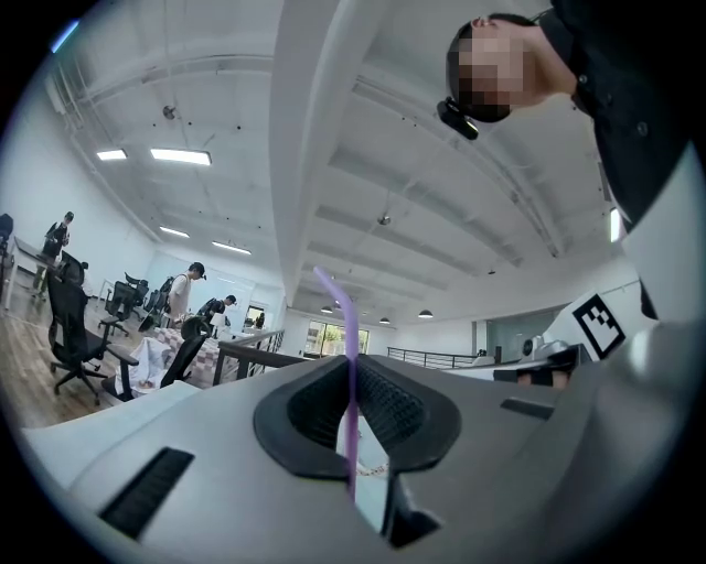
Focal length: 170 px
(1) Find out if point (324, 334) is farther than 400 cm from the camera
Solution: Yep.
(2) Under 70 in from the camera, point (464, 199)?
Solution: Nope.
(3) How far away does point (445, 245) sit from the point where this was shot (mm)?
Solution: 3998 mm.
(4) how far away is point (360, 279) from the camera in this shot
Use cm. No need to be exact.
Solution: 646 cm.
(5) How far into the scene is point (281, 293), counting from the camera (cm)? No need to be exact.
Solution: 519 cm.
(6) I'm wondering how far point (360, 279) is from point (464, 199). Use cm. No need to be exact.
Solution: 456 cm.
